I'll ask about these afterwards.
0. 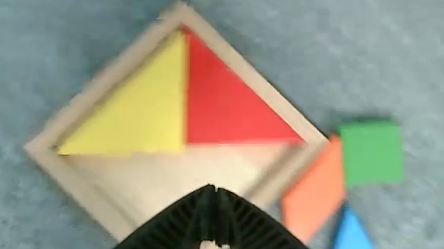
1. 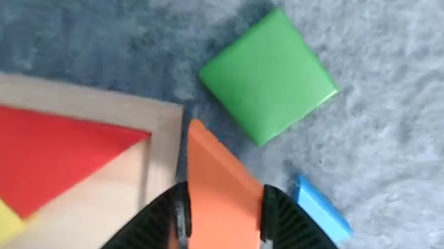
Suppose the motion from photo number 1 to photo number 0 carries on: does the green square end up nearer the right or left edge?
right
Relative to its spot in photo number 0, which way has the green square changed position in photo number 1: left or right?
left
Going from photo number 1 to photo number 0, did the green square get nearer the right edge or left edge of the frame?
right edge
